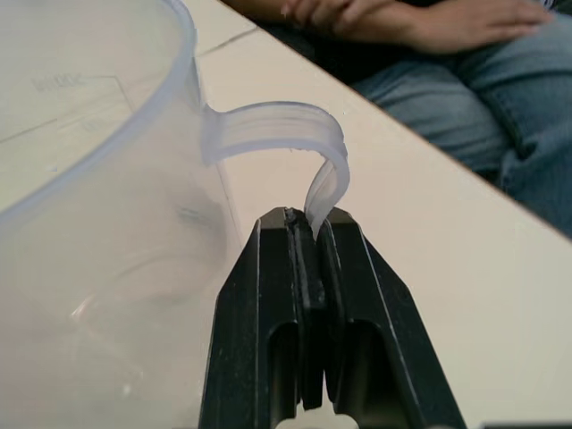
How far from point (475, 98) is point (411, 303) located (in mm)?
513

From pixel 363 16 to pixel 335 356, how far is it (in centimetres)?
52.2

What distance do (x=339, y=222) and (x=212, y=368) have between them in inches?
1.50

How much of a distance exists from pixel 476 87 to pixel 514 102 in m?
0.06

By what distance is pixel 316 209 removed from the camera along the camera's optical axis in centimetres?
7.8

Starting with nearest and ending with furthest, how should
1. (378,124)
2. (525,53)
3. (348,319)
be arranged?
(348,319), (378,124), (525,53)

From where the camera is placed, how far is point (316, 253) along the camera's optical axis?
0.07 m

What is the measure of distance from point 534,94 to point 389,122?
1.077 feet

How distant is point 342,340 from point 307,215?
1.18 inches

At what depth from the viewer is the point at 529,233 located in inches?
7.23

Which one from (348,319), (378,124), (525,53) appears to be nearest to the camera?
(348,319)

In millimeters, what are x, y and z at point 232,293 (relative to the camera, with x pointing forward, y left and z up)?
(64, 10, -15)

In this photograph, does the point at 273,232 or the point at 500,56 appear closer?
the point at 273,232

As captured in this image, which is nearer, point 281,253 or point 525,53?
point 281,253

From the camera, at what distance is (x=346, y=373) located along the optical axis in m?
0.06

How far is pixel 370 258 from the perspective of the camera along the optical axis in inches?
2.69

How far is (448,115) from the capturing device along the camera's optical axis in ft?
1.55

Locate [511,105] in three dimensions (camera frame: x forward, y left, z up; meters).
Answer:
(0.452, -0.295, 0.139)

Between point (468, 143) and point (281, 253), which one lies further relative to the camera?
point (468, 143)

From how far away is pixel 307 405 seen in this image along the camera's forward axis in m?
0.07

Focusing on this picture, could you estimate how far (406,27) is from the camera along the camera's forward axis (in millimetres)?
486

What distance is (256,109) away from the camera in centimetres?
7.5

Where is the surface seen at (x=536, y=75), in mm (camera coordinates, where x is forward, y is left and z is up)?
(440, -319, 173)
